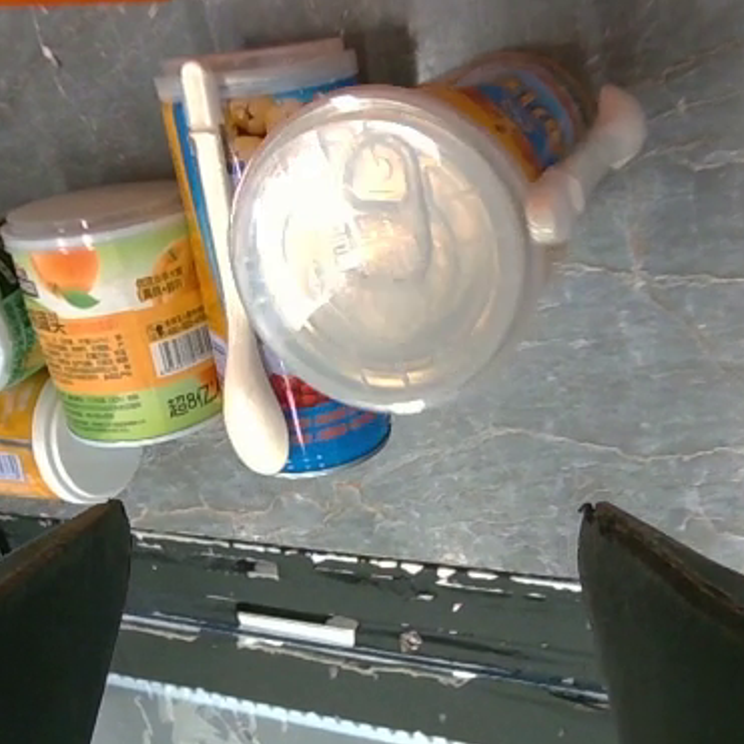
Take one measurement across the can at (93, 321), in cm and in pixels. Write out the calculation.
Actual size ≈ 6.4 cm
Endpoints: (36, 336), (199, 295)
Apparent size = √((199 − 36)² + (336 − 295)²) = 168 px
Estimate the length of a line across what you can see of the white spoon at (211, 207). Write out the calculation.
Actual size ≈ 13.3 cm
Endpoints: (183, 64), (265, 473)
Apparent size = √((265 − 183)² + (473 − 64)²) = 417 px
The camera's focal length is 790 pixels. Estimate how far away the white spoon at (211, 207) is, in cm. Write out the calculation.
Depth = focal length × actual size / apparent size = 790 × 13.3 / 417 = 25.2 cm
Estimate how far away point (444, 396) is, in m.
0.166
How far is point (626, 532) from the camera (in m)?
0.125
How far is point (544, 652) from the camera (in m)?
0.372
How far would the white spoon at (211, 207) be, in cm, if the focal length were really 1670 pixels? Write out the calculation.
Depth = focal length × actual size / apparent size = 1670 × 13.3 / 417 = 53.3 cm
